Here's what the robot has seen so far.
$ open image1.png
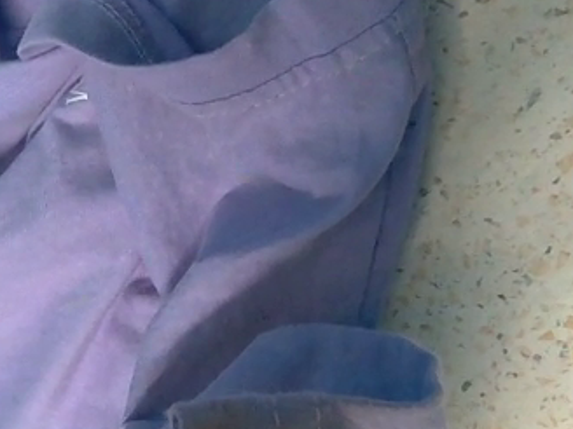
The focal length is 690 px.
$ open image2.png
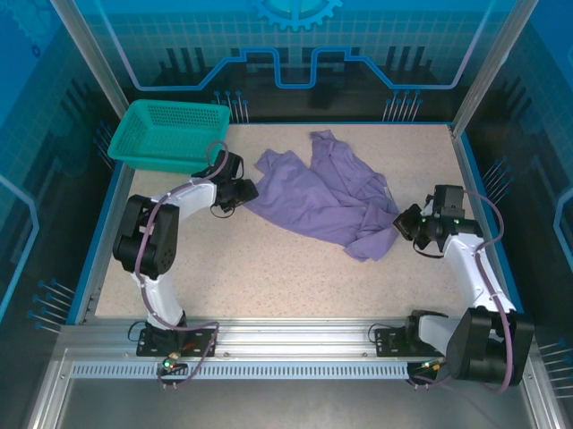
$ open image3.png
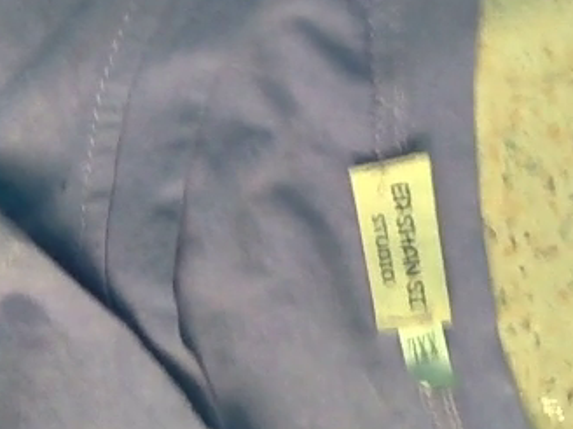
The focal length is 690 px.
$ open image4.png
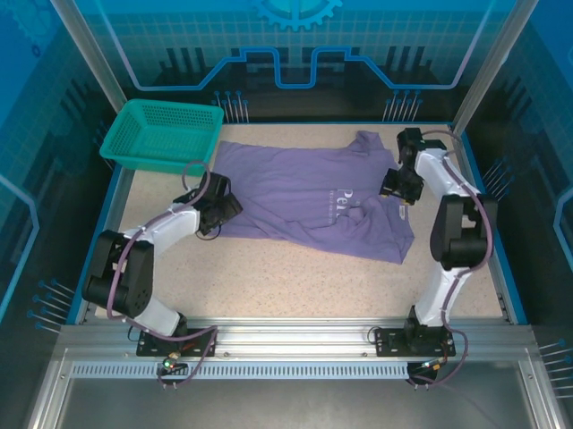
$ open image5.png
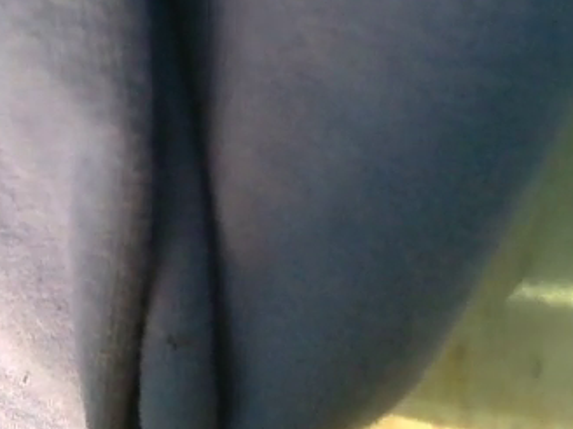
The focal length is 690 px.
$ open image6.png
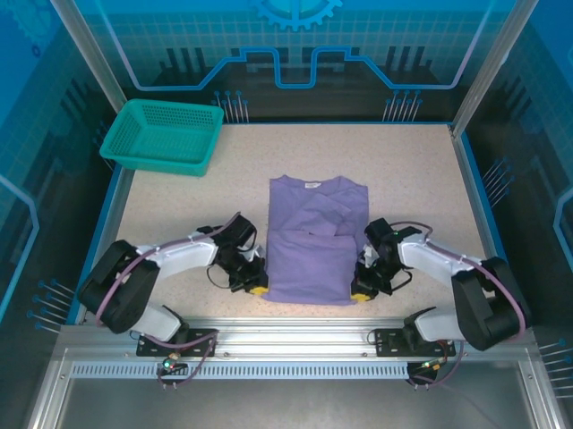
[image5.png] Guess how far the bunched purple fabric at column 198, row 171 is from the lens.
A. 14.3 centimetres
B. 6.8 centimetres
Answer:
B
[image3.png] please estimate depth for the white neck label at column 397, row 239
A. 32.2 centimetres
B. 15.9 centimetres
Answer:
B
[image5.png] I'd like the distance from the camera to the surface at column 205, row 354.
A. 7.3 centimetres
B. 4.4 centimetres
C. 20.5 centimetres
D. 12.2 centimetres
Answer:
A
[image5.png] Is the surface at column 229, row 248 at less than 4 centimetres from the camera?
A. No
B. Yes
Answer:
A
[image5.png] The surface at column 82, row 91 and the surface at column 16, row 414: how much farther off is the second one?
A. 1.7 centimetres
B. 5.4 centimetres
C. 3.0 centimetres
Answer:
B
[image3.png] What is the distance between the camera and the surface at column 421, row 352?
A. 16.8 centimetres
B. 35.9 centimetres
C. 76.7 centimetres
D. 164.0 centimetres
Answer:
A
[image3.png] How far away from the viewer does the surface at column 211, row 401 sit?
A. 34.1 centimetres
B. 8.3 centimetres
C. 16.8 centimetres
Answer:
C
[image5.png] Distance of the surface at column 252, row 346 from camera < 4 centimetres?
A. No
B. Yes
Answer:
A
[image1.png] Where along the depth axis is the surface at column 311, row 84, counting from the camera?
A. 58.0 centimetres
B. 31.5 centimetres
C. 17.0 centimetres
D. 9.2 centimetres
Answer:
C
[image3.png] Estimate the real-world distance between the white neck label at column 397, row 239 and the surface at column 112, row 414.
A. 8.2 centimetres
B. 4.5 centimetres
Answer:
A
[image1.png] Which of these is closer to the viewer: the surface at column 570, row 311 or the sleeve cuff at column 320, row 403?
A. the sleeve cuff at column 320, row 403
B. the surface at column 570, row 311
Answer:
A
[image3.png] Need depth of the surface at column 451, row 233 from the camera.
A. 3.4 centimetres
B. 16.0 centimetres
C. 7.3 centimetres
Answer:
B
